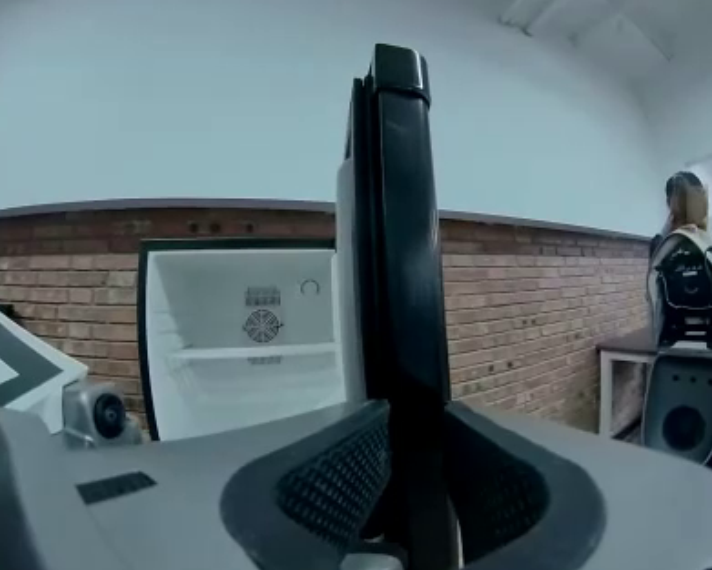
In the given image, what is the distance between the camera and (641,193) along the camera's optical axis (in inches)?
50.12

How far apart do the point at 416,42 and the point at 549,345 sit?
1.606 meters

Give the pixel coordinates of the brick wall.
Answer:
(543, 321)

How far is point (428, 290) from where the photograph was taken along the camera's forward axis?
0.370 ft

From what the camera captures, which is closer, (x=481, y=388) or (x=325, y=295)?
(x=325, y=295)

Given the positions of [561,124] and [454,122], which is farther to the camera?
[561,124]

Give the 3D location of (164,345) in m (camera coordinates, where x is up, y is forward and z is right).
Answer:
(-0.125, 0.537, -0.399)

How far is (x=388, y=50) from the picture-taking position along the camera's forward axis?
0.382 feet

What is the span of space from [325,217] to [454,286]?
57.5 cm

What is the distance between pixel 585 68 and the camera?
1252 mm

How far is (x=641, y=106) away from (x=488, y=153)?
7.829 ft

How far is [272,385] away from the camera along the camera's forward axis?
0.712m

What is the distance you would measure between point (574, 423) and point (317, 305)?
1.526 meters

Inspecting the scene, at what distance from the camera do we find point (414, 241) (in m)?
0.114

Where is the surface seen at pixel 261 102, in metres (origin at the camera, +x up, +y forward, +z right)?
(0.617, 0.849, -0.352)

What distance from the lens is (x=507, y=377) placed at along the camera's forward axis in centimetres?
108.0

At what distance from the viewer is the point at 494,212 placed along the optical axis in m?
1.000

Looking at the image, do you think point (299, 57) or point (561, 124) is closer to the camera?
point (299, 57)
